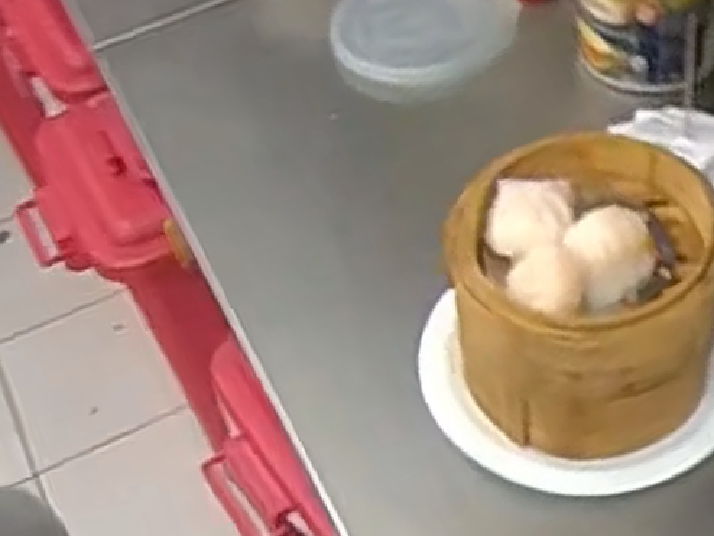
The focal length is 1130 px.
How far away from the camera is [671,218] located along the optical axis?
0.614 m

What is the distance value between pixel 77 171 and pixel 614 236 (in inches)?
36.74

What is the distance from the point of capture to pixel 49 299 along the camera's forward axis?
1.930 meters

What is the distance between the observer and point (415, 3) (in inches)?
35.91

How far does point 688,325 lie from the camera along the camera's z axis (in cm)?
55.3

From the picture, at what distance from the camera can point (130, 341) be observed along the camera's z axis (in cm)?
185.0

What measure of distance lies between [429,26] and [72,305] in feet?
3.818

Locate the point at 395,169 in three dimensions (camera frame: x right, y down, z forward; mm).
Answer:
(28, -71, 822)

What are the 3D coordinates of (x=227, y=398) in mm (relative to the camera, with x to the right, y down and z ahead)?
(-122, 124, 1079)

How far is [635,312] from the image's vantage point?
21.78 inches

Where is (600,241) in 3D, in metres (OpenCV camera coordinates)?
(0.126, -0.014, 0.576)

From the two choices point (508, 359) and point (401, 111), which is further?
point (401, 111)

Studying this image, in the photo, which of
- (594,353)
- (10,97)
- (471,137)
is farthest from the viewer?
(10,97)

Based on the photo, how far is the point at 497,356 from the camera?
1.921 ft

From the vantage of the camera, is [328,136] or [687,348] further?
[328,136]

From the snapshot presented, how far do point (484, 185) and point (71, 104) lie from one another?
935 mm

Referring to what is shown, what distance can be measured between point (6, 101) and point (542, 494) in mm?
1152

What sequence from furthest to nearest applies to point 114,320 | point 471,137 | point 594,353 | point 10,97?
point 114,320, point 10,97, point 471,137, point 594,353

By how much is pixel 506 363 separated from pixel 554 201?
89mm

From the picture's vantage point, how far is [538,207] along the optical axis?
0.590 m

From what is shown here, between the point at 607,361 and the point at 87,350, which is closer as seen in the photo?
the point at 607,361

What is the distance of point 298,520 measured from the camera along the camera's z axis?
3.322 feet

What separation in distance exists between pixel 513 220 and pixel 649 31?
0.878ft
